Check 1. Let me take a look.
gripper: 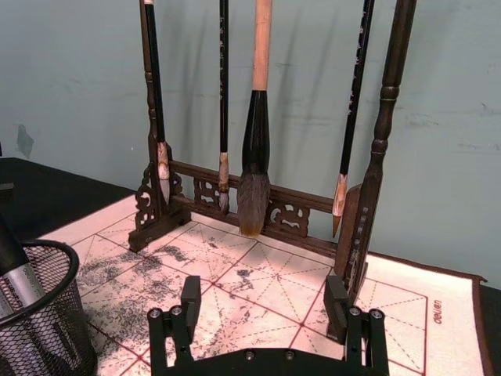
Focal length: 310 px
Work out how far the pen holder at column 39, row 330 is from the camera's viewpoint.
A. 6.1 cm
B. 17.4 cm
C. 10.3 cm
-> B
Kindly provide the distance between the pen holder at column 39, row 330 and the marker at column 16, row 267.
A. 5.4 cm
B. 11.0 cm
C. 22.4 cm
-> A
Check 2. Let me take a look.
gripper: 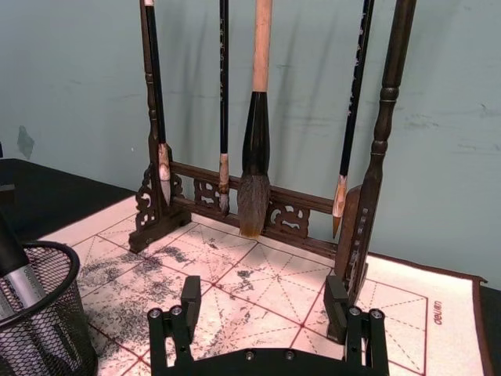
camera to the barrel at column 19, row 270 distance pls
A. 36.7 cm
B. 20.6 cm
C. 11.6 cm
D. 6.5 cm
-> B
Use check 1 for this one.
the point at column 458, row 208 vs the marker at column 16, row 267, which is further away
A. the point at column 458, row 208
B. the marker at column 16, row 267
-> A
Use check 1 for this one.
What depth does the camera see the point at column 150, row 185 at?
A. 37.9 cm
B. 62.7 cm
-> A
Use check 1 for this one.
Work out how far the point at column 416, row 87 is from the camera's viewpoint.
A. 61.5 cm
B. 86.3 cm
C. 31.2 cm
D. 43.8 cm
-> C
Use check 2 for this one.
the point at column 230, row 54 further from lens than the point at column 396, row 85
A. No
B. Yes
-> B
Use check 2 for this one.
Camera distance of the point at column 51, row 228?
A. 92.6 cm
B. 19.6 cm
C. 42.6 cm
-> C
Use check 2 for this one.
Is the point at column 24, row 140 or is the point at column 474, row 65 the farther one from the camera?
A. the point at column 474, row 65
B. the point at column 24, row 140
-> B
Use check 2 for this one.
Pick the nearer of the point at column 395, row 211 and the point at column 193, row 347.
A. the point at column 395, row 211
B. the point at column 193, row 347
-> B
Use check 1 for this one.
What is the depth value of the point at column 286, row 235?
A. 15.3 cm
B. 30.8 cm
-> B
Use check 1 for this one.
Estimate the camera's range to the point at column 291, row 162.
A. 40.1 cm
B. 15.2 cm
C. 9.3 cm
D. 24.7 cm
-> A
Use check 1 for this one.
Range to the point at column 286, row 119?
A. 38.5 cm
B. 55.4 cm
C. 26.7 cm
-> A
